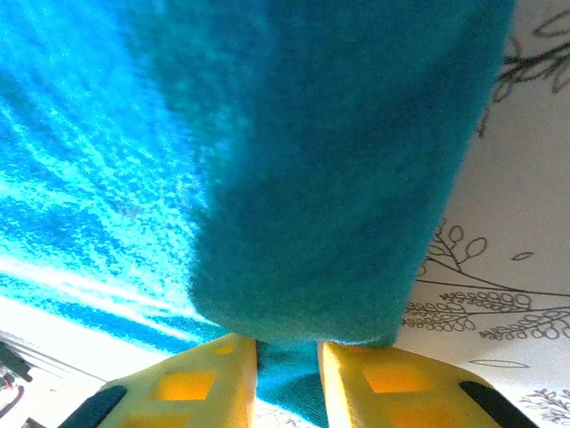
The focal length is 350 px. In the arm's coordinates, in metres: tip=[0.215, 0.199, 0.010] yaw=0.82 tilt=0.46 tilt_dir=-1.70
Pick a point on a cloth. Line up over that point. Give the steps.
Cloth: at (250, 158)
Where the gripper would land: (292, 346)
Error right in the image ≈ -0.007 m
Error up in the image ≈ 0.057 m
Image right, in the arm's axes = (cos(yaw), sin(yaw)) = (cos(0.82), sin(0.82)) = (0.682, 0.731)
Image up, in the arm's axes = (-sin(yaw), cos(yaw)) = (-0.731, 0.682)
Move = error right · image right + error up · image up = -0.007 · (0.682, 0.731) + 0.057 · (-0.731, 0.682) = (-0.046, 0.034) m
Goal = tip + move = (0.215, 0.199) + (-0.046, 0.034) = (0.169, 0.233) m
Distance to move = √((-0.046)² + 0.034²) = 0.057 m
Lined up before moving (within 0.02 m)? 0.057 ≥ 0.02, so no
